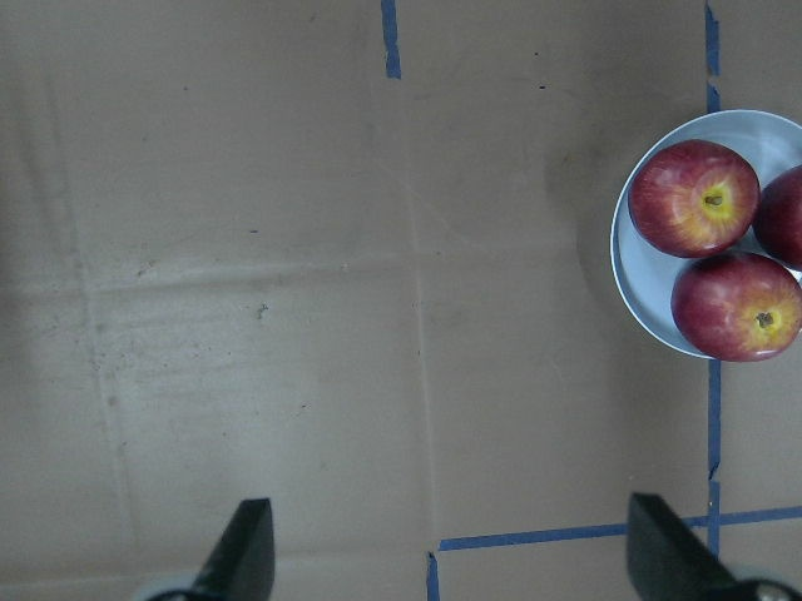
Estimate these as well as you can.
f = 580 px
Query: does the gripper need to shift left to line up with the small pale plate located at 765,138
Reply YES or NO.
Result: NO
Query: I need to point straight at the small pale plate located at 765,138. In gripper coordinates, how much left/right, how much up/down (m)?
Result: right 0.251 m; up 0.150 m
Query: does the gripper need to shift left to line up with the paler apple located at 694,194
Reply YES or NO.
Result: NO
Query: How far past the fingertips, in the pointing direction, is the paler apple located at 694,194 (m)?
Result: around 0.221 m
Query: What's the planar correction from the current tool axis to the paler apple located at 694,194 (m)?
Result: right 0.171 m; up 0.104 m
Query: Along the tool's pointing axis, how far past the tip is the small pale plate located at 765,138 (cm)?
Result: around 28.4 cm
